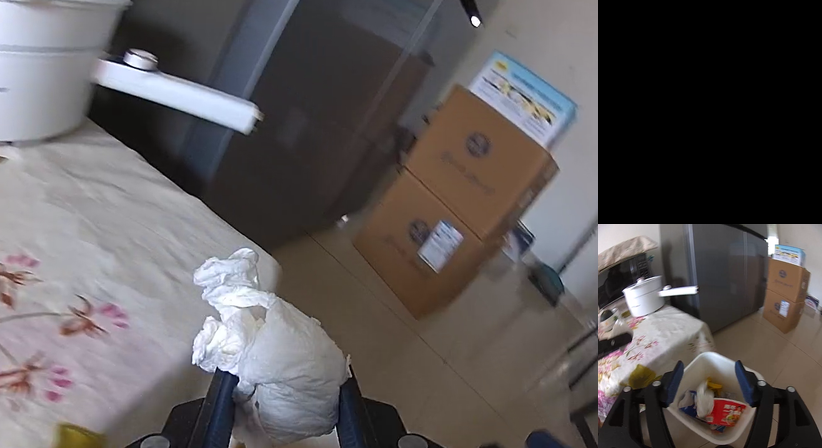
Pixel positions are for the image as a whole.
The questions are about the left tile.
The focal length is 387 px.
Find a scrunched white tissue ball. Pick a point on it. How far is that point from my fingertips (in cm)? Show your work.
Where the fingertips would meet: pixel (283, 379), depth ≈ 13.1 cm
Scrunched white tissue ball: pixel (285, 366), depth ≈ 10.9 cm
Ahead = object depth − fingertip depth = 10.9 − 13.1 = -2.2 cm
Right of the fingertips ≈ 0.1 cm
Down from the fingertips ≈ -1.0 cm
Total distance = √(ahead² + right² + down²) = √((-2.2)² + 0.1² + (-1.0)²) = 2.4 cm
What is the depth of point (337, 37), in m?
0.497
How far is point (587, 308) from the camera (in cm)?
203.7
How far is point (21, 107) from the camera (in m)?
0.304
